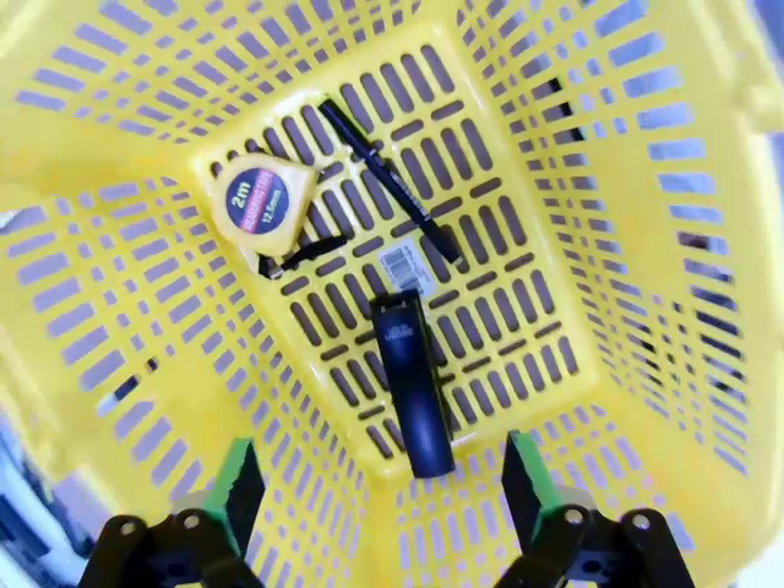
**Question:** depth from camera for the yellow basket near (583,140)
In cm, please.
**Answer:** 17.6 cm

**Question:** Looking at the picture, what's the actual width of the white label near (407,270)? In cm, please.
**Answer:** 2.4 cm

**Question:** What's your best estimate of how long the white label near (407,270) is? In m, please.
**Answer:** 0.037 m

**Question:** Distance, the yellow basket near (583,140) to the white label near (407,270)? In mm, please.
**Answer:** 140 mm

